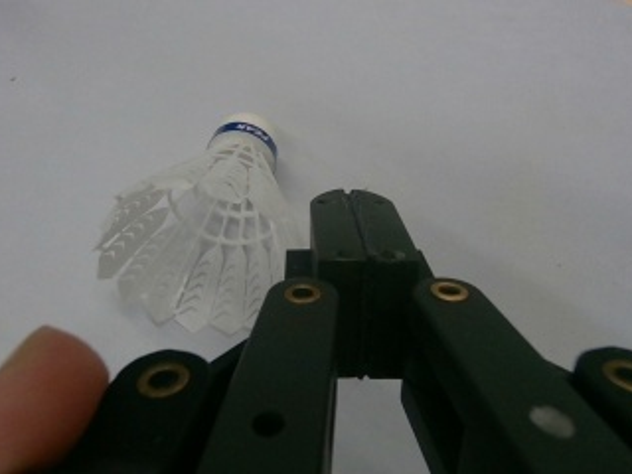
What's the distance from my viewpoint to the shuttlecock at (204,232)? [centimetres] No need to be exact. 16 cm from the camera.
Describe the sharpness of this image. Slightly soft and grainy.
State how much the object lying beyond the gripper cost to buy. I can't tell its price from a photo.
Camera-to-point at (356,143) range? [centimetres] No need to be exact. Somewhere near 19 cm.
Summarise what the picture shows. A white shuttlecock with a blue band lies on a pale surface behind a closed black gripper, with a fingertip at the lower left.
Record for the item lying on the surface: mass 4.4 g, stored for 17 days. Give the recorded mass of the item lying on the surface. 4.4 g
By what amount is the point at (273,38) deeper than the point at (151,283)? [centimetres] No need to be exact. 7 cm farther.
